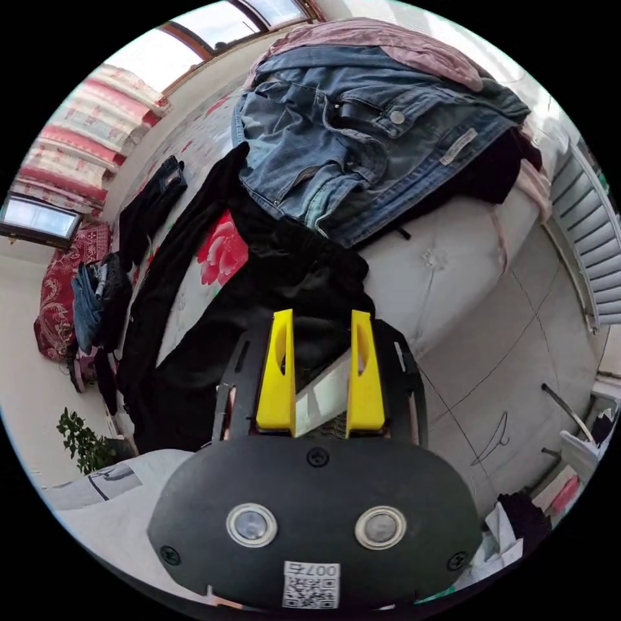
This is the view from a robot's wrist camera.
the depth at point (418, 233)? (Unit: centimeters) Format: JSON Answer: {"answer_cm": 20.8}
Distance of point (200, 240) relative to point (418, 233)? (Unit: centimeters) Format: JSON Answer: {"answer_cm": 44.3}
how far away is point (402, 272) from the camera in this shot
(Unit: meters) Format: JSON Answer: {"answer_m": 0.214}
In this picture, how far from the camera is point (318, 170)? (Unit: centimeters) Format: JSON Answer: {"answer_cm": 23.2}
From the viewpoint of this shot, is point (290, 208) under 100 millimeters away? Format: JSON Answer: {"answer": false}
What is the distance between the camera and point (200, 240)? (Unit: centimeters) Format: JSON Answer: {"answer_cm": 36.2}
